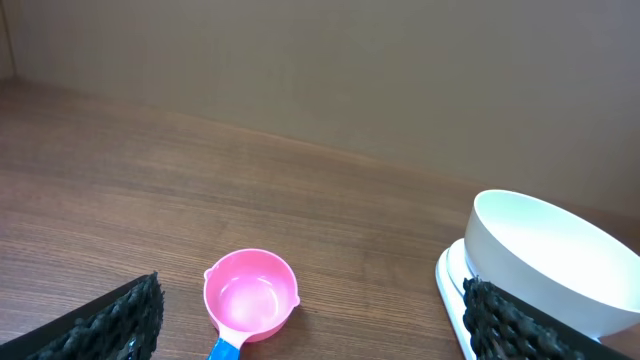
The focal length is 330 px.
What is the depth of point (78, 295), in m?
0.256
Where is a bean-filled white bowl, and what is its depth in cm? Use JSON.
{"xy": [538, 251], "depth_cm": 38.2}
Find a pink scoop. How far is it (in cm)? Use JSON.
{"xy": [250, 293], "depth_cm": 28.7}
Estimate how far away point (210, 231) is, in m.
0.354
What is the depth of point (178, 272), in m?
0.298
